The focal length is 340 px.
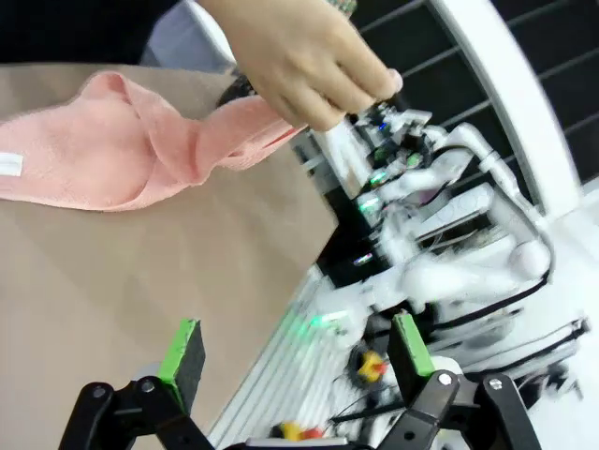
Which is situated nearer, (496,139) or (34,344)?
(34,344)

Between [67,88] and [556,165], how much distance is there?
4366 millimetres

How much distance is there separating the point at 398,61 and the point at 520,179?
1.986m

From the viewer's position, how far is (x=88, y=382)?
29.9 cm

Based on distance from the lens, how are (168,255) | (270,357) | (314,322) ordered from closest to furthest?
(168,255)
(270,357)
(314,322)

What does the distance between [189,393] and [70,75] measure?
555 millimetres

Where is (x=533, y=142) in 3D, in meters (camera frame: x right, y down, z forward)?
(2.677, -0.998, 3.116)

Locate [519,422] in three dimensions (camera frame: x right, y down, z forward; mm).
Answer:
(70, 61, 79)

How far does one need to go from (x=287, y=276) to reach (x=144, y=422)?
653mm

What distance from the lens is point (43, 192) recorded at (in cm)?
33.9

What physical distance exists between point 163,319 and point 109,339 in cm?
9.2

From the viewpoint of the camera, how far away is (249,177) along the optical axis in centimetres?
79.7

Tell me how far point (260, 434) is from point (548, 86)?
13.512ft

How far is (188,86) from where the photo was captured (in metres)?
0.737

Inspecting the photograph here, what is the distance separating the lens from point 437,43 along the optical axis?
10.027ft

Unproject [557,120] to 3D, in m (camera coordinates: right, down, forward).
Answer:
(2.933, -1.249, 2.900)

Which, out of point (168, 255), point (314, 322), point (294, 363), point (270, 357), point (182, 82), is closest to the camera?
point (168, 255)

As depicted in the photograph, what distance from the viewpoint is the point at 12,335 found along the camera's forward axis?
0.806 ft

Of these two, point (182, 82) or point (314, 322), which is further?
point (314, 322)

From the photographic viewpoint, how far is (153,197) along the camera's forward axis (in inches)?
19.81

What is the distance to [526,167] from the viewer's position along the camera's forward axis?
10.840 feet

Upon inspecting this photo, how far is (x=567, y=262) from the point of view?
8.973 feet

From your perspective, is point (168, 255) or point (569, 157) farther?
point (569, 157)
